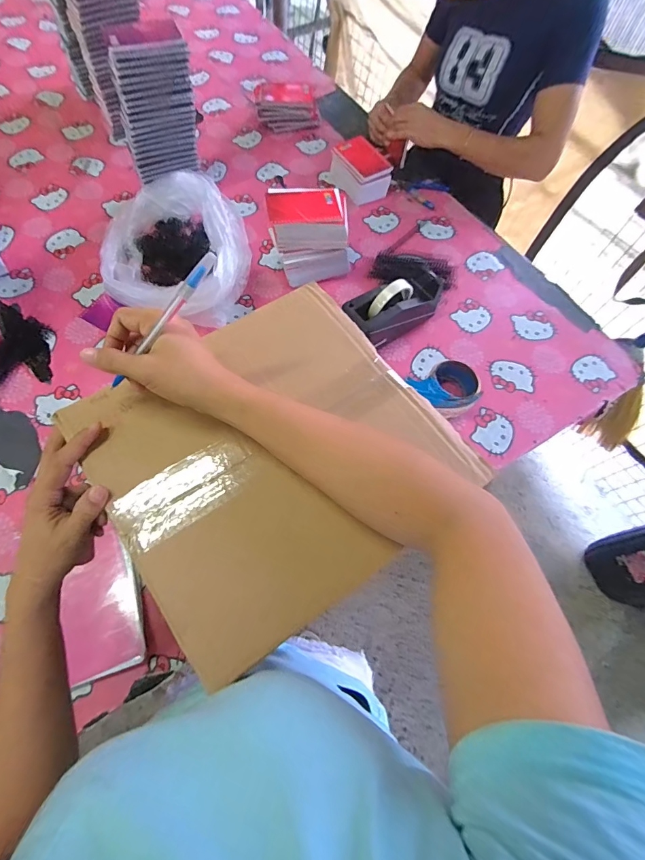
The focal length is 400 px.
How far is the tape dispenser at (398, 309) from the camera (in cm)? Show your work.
Endpoints: (356, 325), (442, 281)
Actual span ≈ 18.0 cm
Apparent span = √((442 − 356)² + (325 − 281)²) = 97 px
Distance from the camera = focal length × actual span / apparent span = 400 × 18.0 / 97 = 74.2 cm
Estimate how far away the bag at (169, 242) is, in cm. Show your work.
Endpoints: (194, 172), (194, 324)
Actual span ≈ 30.3 cm
Apparent span = 324 − 172 = 152 px
Distance from the camera = focal length × actual span / apparent span = 400 × 30.3 / 152 = 79.7 cm
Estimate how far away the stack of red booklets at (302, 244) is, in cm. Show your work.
Endpoints: (298, 188), (298, 287)
Actual span ≈ 19.4 cm
Apparent span = 287 − 188 = 99 px
Distance from the camera = focal length × actual span / apparent span = 400 × 19.4 / 99 = 78.4 cm
